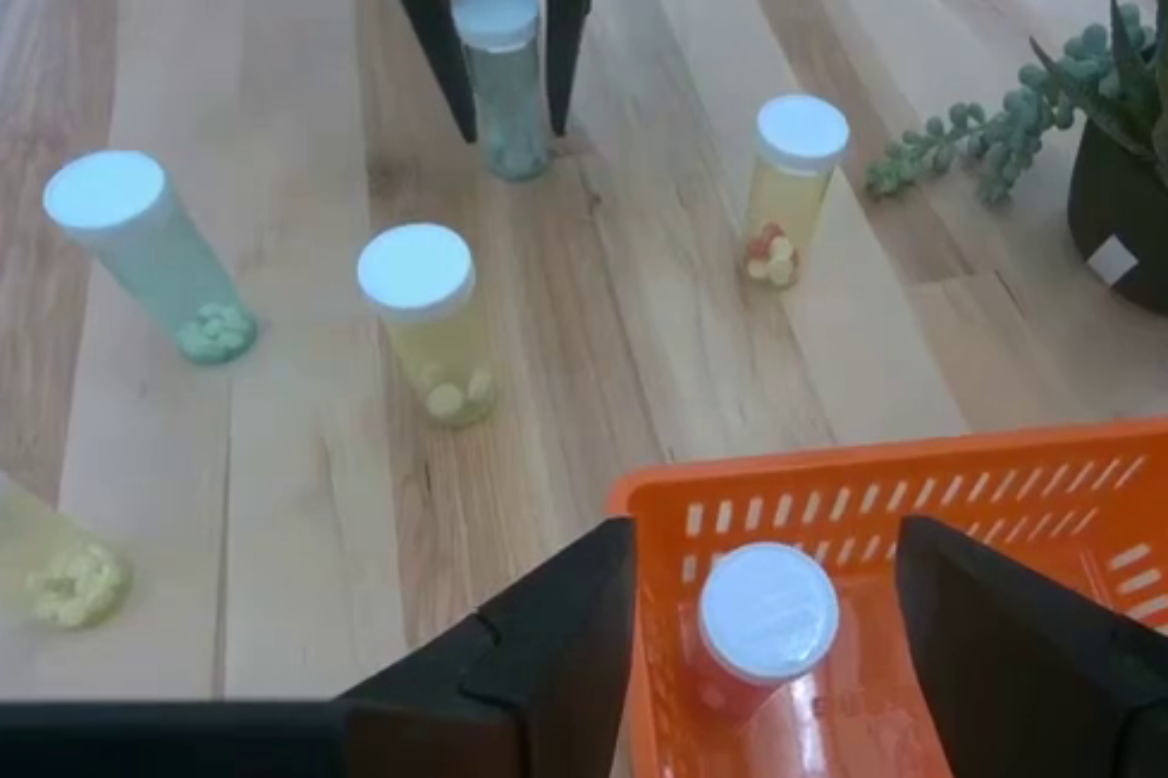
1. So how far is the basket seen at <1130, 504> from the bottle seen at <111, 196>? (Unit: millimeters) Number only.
269
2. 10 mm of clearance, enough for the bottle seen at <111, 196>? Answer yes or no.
No.
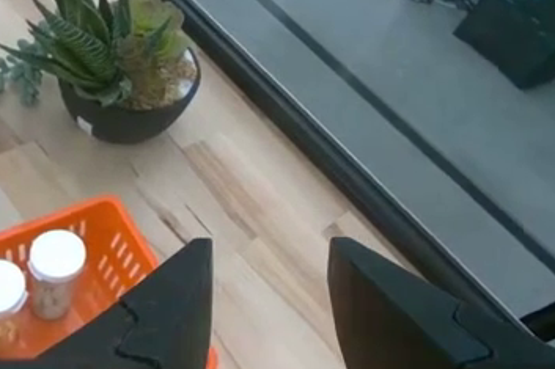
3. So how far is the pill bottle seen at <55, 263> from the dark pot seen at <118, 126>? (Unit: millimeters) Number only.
127
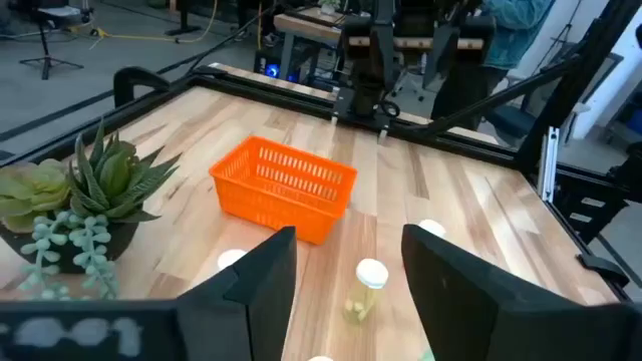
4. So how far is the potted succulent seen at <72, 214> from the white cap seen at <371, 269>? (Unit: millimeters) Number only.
238
